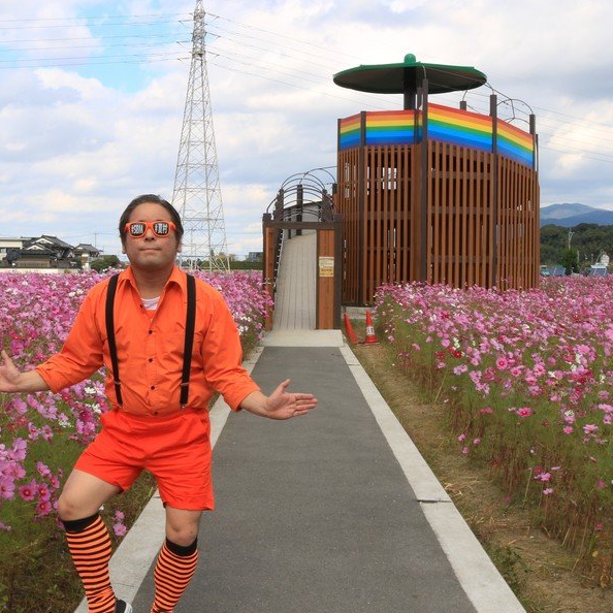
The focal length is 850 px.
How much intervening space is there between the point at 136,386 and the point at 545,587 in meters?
2.61

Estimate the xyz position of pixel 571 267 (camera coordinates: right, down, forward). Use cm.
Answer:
(2116, -311, 6866)

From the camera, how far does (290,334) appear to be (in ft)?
57.6

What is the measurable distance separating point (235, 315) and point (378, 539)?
25.2 ft

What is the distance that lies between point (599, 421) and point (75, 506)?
11.8 feet

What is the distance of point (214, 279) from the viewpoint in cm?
1645

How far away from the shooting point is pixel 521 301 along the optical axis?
12.4m

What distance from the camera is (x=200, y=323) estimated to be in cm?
347

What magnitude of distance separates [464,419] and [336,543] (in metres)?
3.37

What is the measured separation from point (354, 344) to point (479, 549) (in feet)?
39.0

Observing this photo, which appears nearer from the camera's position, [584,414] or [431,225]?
[584,414]

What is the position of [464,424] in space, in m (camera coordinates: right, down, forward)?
(1.48, 1.10, 8.01)

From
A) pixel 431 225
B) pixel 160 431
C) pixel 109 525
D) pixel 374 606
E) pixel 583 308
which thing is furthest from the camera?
pixel 431 225

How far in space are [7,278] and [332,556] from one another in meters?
8.75

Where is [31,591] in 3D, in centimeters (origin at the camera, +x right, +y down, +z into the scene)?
(-138, 143, 428)

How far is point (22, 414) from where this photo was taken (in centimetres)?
475

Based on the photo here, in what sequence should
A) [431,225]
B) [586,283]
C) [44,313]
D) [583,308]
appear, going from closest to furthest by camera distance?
[44,313] < [583,308] < [431,225] < [586,283]

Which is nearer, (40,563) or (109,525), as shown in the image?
(40,563)

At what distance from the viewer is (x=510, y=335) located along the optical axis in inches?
343

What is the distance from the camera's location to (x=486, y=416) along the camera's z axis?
24.7 feet

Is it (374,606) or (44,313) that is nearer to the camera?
(374,606)

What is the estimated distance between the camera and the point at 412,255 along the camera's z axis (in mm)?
21240

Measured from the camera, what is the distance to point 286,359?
1387cm
